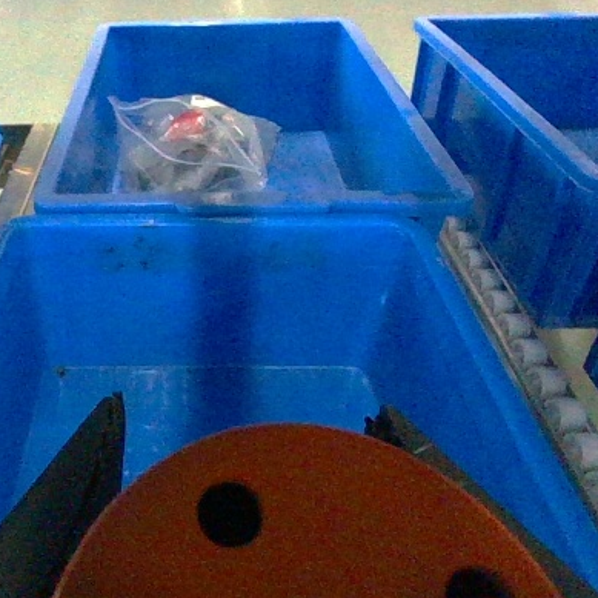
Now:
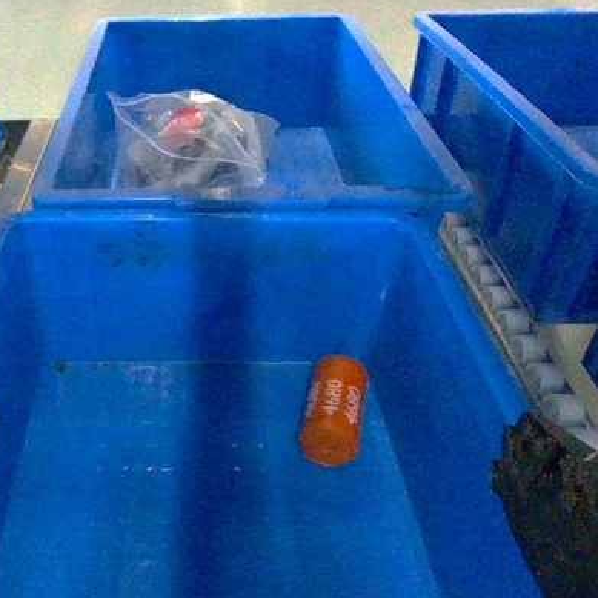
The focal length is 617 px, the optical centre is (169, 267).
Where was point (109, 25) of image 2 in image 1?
[111, 30]
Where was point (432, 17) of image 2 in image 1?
[433, 22]
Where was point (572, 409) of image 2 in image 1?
[574, 413]
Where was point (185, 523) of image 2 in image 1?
hidden
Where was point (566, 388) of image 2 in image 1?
[568, 392]
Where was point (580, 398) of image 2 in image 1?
[582, 403]
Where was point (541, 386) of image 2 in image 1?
[543, 390]
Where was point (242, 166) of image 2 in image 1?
[243, 171]
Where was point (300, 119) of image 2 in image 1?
[301, 123]
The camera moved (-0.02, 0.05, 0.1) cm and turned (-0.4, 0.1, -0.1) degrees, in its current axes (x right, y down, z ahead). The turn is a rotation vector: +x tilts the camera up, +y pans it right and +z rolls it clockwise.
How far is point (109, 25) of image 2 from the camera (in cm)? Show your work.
Same point in image 1: (111, 30)
Lens distortion: small
With the camera's turn undone = (111, 30) rotated by (0.4, -0.1, 0.1) degrees = (110, 25)
Disparity in x = 110 − 109 = 1 px, too small to triangulate
Estimated depth ≈ 83.6 cm
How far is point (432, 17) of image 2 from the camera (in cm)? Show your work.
Same point in image 1: (433, 22)
Lens distortion: small
With the camera's turn undone = (433, 22) rotated by (0.4, -0.1, 0.1) degrees = (433, 18)
Disparity in x = 433 − 432 = 1 px, too small to triangulate
Estimated depth ≈ 84.5 cm
